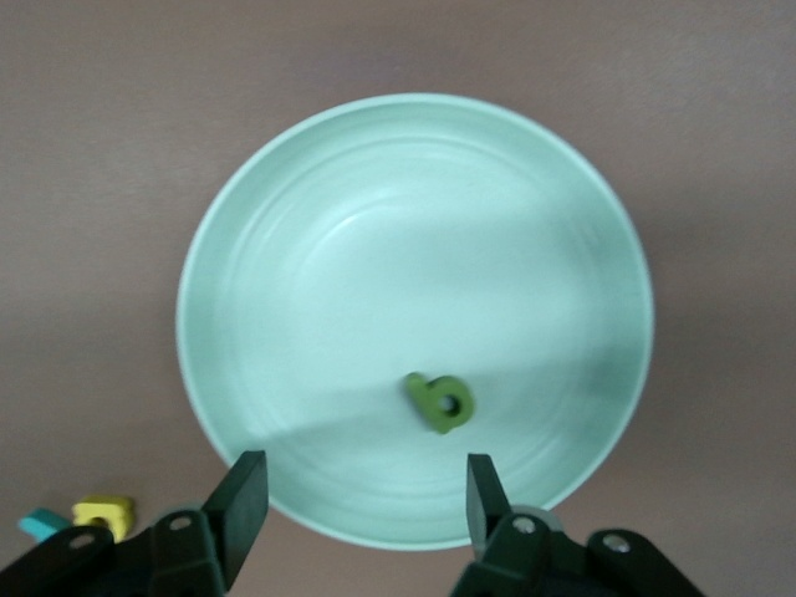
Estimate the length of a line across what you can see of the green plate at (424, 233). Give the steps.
Physical span ≈ 19.7 cm
Edge pixels: (196, 410), (632, 228)
Span in the image = √((632 - 196)² + (410 - 228)²) = 472 px
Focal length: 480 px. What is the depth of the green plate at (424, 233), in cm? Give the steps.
Distance from the camera = focal length × physical span / span in the image = 480 × 19.7 / 472 = 20.0 cm
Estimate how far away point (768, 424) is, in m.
0.236
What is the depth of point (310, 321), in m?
0.222
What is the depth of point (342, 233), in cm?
21.3
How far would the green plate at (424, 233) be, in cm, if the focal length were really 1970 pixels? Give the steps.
Distance from the camera = focal length × physical span / span in the image = 1970 × 19.7 / 472 = 82.2 cm
